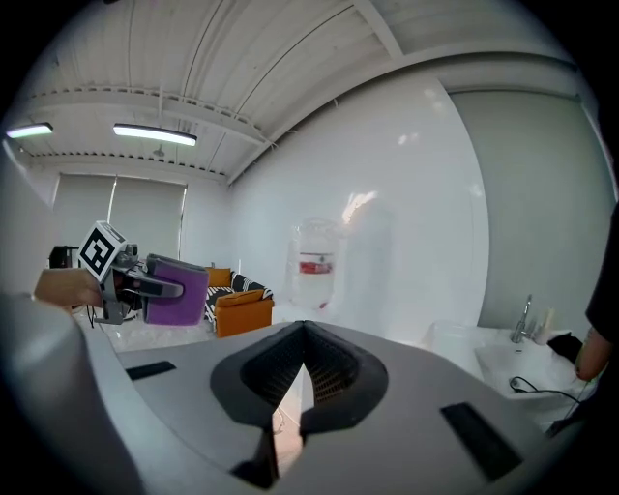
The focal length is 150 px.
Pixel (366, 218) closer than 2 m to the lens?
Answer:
yep
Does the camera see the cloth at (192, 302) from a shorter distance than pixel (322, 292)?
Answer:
yep
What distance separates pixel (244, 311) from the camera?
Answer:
about 1.463 m
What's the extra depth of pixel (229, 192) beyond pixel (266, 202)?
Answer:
about 1.325 m
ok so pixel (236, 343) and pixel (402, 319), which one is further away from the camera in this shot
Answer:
pixel (402, 319)
